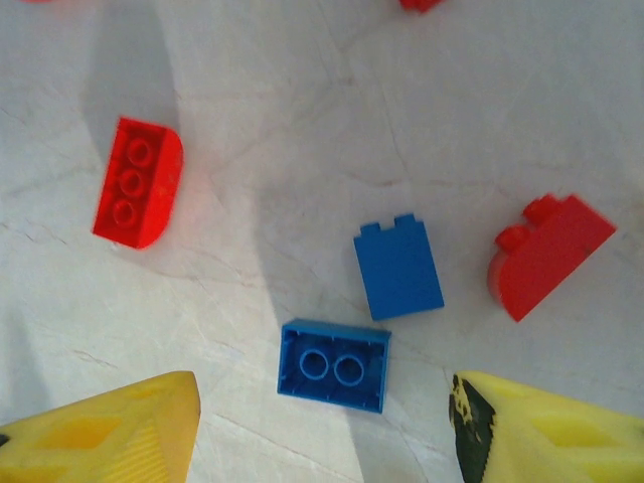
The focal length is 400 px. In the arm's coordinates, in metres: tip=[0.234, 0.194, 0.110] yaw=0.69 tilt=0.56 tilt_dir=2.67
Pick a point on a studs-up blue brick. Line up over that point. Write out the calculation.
Studs-up blue brick: pixel (335, 365)
Spot straight below the gripper: (369, 330)
Offset right in the image ≈ -0.015 m
Offset up in the image ≈ -0.015 m
Image right, in the arm's axes = (cos(yaw), sin(yaw)) = (cos(0.69), sin(0.69)) = (0.771, 0.637)
Image up, in the arm's axes = (-sin(yaw), cos(yaw)) = (-0.637, 0.771)
Move = offset right · image right + offset up · image up = -0.015 · (0.771, 0.637) + (-0.015) · (-0.637, 0.771) = (-0.002, -0.021) m
New position = tip + move = (0.234, 0.194) + (-0.002, -0.021) = (0.232, 0.173) m
Distance to move = √((-0.002)² + (-0.021)²) = 0.021 m
Lined up already (within 0.02 m)? 0.021 ≥ 0.02, so no
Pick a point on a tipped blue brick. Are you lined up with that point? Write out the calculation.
Tipped blue brick: pixel (398, 267)
Spot straight below the gripper: (369, 330)
Offset right in the image ≈ 0.013 m
Offset up in the image ≈ 0.028 m
Image right, in the arm's axes = (cos(yaw), sin(yaw)) = (cos(0.69), sin(0.69)) = (0.771, 0.637)
Image up, in the arm's axes = (-sin(yaw), cos(yaw)) = (-0.637, 0.771)
Move = offset right · image right + offset up · image up = 0.013 · (0.771, 0.637) + 0.028 · (-0.637, 0.771) = (-0.008, 0.030) m
New position = tip + move = (0.234, 0.194) + (-0.008, 0.030) = (0.226, 0.224) m
Distance to move = √((-0.008)² + 0.030²) = 0.031 m
Lined up (within 0.02 m)? 0.031 ≥ 0.02, so no
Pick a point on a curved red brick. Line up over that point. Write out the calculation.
Curved red brick: pixel (551, 250)
Spot straight below the gripper: (369, 330)
Offset right in the image ≈ 0.069 m
Offset up in the image ≈ 0.034 m
Image right, in the arm's axes = (cos(yaw), sin(yaw)) = (cos(0.69), sin(0.69)) = (0.771, 0.637)
Image up, in the arm's axes = (-sin(yaw), cos(yaw)) = (-0.637, 0.771)
Move = offset right · image right + offset up · image up = 0.069 · (0.771, 0.637) + 0.034 · (-0.637, 0.771) = (0.032, 0.070) m
New position = tip + move = (0.234, 0.194) + (0.032, 0.070) = (0.266, 0.264) m
Distance to move = √(0.032² + 0.070²) = 0.077 m
Lined up already (within 0.02 m)? 0.077 ≥ 0.02, so no
